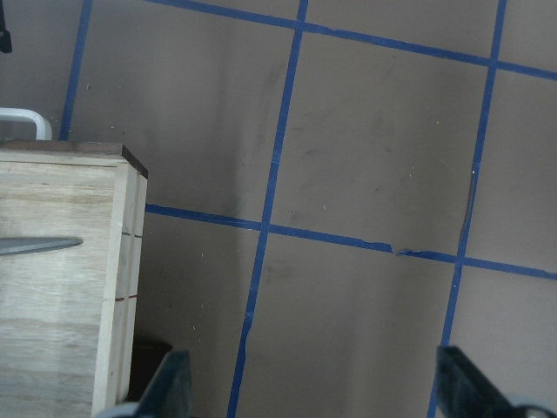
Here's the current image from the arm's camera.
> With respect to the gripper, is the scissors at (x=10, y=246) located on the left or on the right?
Left.
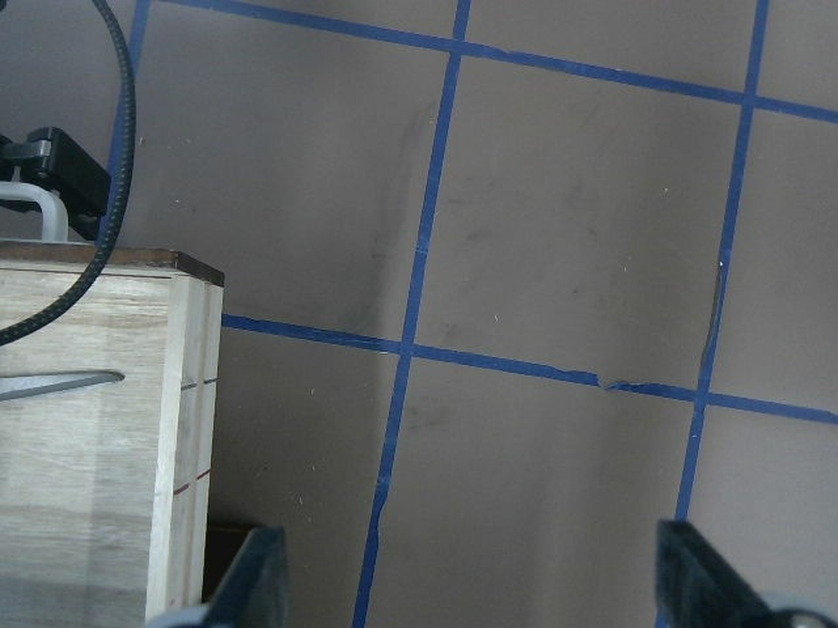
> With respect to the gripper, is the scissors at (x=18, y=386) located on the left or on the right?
Left.
